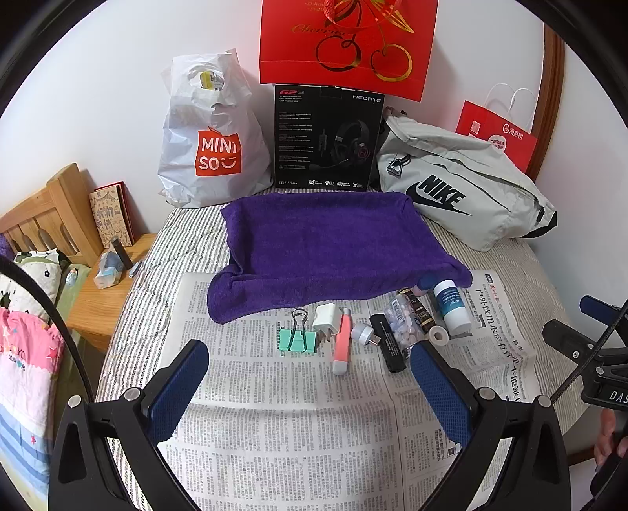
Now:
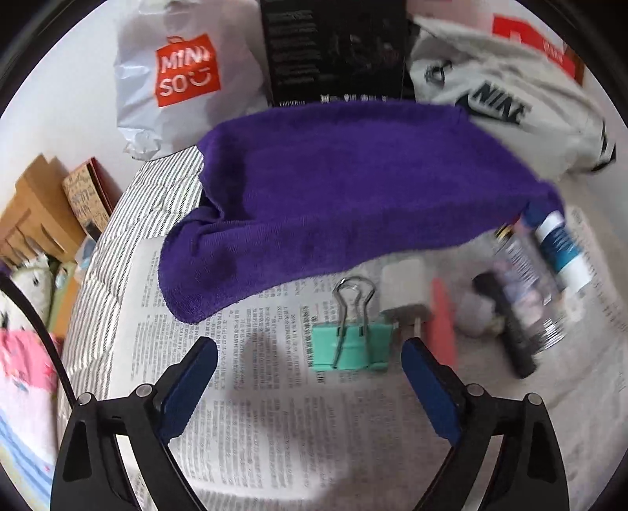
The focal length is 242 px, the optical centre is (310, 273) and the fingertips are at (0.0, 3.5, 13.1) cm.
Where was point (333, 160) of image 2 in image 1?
[309, 236]
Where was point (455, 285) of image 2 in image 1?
[359, 318]
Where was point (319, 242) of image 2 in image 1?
[290, 291]
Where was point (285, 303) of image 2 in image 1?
[269, 319]
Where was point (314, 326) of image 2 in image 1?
[281, 330]
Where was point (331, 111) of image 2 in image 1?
[313, 199]
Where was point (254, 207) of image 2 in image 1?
[256, 265]
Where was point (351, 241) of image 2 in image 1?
[305, 292]
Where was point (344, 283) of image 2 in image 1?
[295, 311]
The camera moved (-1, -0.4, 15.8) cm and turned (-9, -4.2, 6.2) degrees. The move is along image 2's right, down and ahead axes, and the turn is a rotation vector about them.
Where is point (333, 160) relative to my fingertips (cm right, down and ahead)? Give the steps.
In image 1: (309, 236)
Lens distortion: too large to triangulate
Estimated depth ≈ 21.8 cm
Right of the camera ≈ 2.3 cm
Down from the camera ≈ -11.1 cm
Offset = (right, down, depth) − fingertips = (2.3, -11.1, 21.8) − (0.0, 3.5, 13.1) = (2.3, -14.6, 8.7) cm
Between the fingers? no
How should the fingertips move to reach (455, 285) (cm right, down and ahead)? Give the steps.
In image 1: (359, 318)
Lens distortion: too large to triangulate
Estimated depth ≈ 14.3 cm
Right of the camera ≈ 9.9 cm
Down from the camera ≈ 0.8 cm
Offset = (right, down, depth) − fingertips = (9.9, 0.8, 14.3) − (0.0, 3.5, 13.1) = (9.9, -2.7, 1.2) cm
Between the fingers? no
